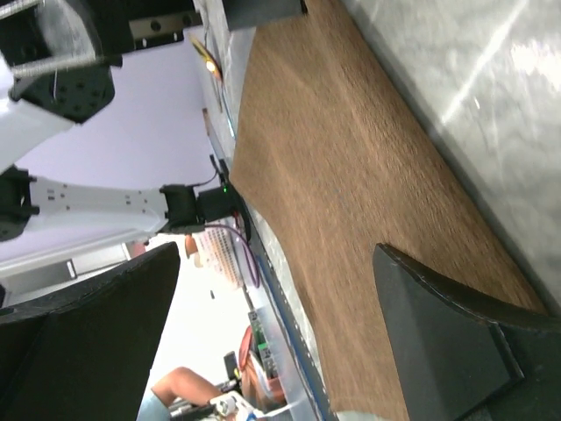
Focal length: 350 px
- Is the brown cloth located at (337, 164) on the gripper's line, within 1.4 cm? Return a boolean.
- False
